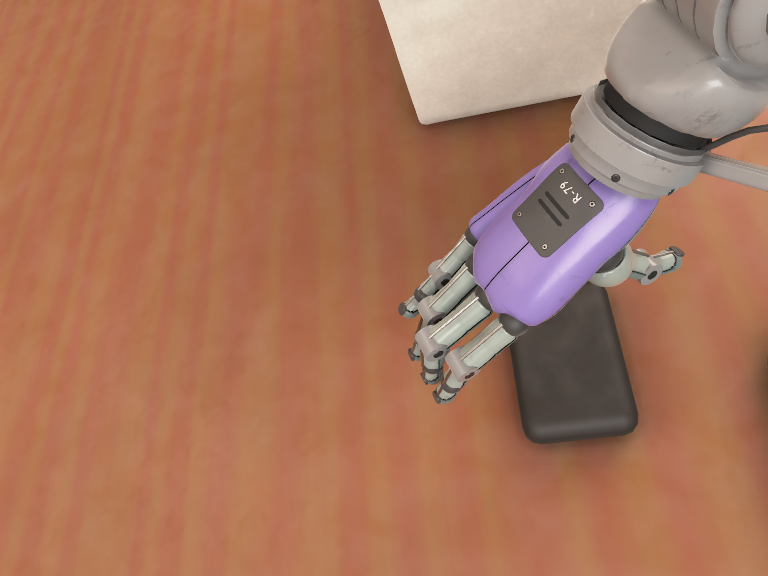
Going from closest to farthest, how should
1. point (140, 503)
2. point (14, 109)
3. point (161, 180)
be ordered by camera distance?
point (140, 503)
point (161, 180)
point (14, 109)

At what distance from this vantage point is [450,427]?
454 mm

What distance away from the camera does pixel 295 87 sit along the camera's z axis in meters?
0.692

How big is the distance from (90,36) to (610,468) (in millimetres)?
931

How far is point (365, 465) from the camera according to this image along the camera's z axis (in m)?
0.460

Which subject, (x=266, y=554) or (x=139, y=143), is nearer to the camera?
(x=266, y=554)

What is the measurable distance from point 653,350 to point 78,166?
70.6 cm

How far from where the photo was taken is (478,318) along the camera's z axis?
33.0cm

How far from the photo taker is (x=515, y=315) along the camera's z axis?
0.308 m

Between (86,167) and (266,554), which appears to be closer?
(266,554)

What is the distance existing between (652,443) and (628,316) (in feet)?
0.322

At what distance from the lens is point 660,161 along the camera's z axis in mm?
249

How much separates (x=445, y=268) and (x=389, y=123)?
313 millimetres

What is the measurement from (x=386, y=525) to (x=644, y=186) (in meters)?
0.306

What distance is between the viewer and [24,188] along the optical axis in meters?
0.761

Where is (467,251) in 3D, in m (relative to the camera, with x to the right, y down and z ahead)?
(0.050, -0.022, 0.347)

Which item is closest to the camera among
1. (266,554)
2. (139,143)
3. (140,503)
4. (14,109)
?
(266,554)

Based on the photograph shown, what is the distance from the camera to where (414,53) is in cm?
52.0

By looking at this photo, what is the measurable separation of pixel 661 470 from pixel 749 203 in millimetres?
229

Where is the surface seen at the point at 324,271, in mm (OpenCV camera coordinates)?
(-57, -16, 557)

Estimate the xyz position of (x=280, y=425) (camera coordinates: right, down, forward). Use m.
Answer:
(-0.089, 0.119, 0.497)

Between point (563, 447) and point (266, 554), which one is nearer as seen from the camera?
point (563, 447)

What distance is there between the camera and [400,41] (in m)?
0.509
